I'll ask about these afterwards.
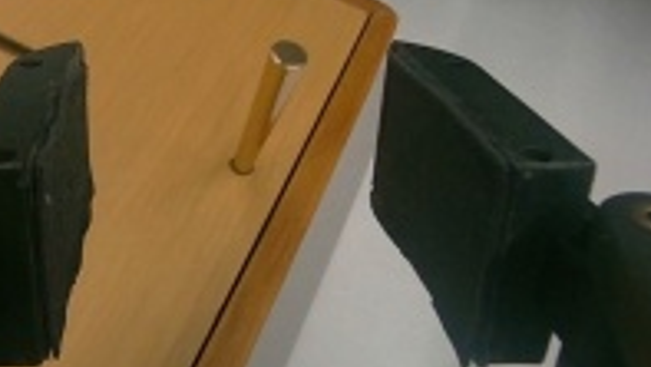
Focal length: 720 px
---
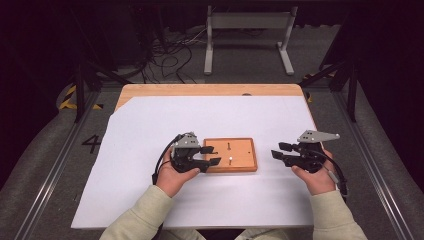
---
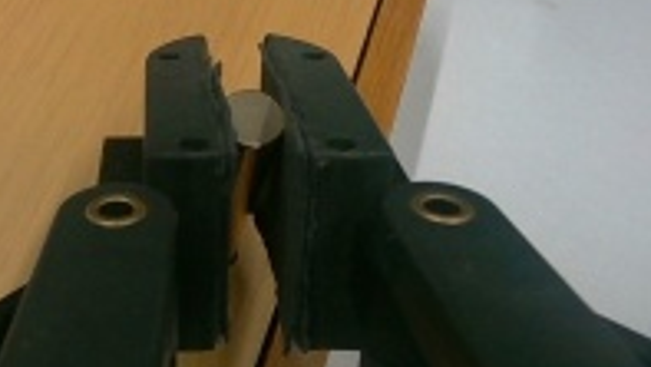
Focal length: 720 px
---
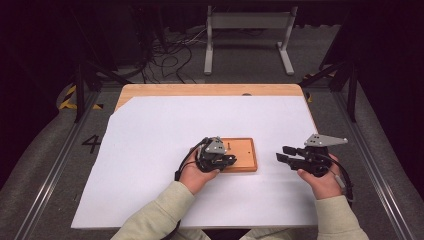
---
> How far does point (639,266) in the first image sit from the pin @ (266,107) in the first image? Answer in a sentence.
Taking depth into account, the pin @ (266,107) in the first image and point (639,266) in the first image are 12.1cm apart.
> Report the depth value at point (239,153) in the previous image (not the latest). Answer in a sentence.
The camera is separated from point (239,153) in the previous image (not the latest) by 9.3cm.
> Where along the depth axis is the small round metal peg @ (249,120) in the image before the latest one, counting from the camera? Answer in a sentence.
The small round metal peg @ (249,120) in the image before the latest one is at a depth of 9.6cm.
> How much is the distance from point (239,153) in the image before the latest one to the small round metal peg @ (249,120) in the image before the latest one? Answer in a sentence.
The distance from point (239,153) in the image before the latest one to the small round metal peg @ (249,120) in the image before the latest one is 0.5cm.
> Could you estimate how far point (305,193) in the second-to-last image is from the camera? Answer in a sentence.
The scene depth at point (305,193) in the second-to-last image is 8.4cm.
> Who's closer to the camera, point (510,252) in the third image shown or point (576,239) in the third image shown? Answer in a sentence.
In the depth comparison of point (510,252) in the third image shown and point (576,239) in the third image shown, the closer one is point (510,252) in the third image shown.
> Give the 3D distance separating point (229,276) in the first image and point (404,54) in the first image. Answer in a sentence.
Point (229,276) in the first image and point (404,54) in the first image sit about 9.1cm from each other.
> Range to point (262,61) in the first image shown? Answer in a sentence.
Measured from the camera, point (262,61) in the first image shown is 22.9cm away.
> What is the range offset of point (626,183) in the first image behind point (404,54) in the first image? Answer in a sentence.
From the viewpoint, point (626,183) in the first image is farther than point (404,54) in the first image by approximately 15.2cm.
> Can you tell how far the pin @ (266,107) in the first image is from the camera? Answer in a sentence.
Judging by eye, the pin @ (266,107) in the first image is 18.4cm from the camera.
